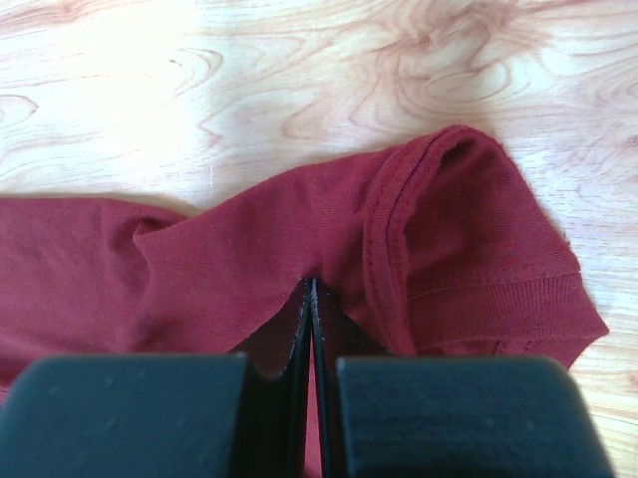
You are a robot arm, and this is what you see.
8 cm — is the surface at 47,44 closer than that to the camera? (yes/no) No.
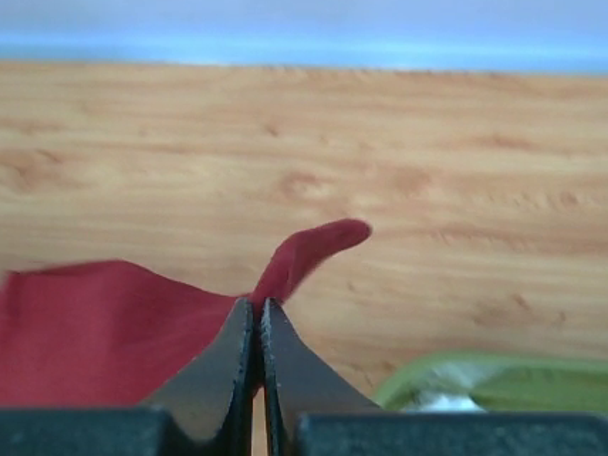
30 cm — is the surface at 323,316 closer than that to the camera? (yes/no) No.
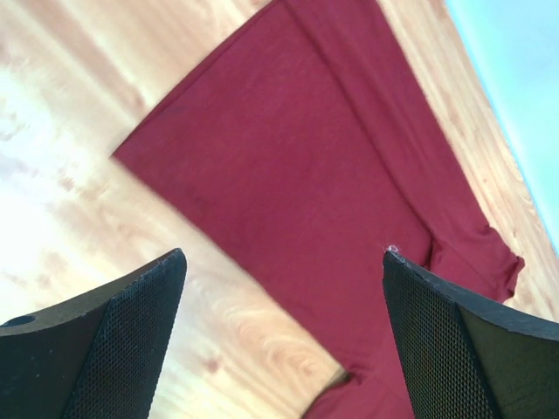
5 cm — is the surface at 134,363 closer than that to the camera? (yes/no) No.
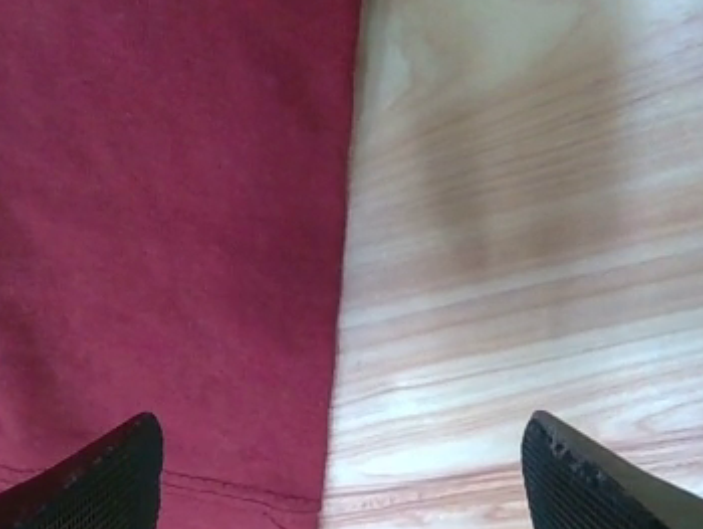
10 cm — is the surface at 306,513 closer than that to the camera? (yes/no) No.
